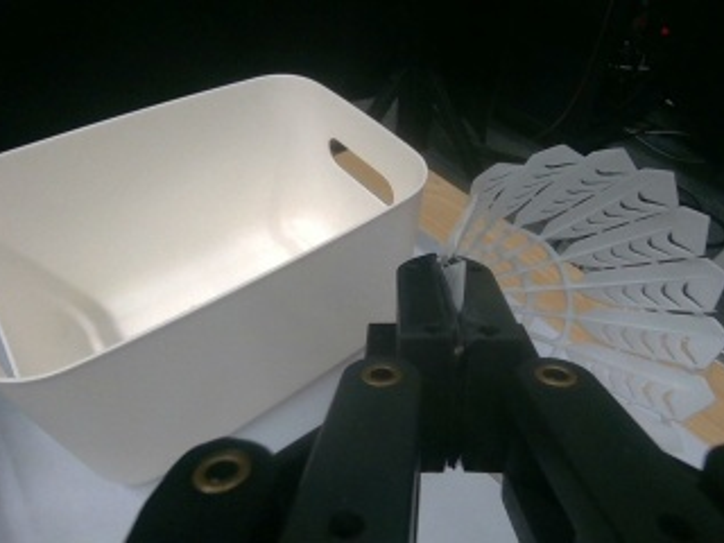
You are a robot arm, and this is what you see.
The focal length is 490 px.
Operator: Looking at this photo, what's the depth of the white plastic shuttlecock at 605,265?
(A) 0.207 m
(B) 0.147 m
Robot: B
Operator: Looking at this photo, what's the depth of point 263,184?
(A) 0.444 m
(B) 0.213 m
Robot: A
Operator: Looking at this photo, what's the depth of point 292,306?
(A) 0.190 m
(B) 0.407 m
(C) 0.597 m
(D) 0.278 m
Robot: D
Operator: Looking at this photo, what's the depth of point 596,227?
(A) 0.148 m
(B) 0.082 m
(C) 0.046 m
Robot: A
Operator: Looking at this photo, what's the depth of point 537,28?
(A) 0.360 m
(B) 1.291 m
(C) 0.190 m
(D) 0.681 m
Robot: B
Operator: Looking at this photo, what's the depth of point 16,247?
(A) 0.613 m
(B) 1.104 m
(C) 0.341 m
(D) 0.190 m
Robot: C
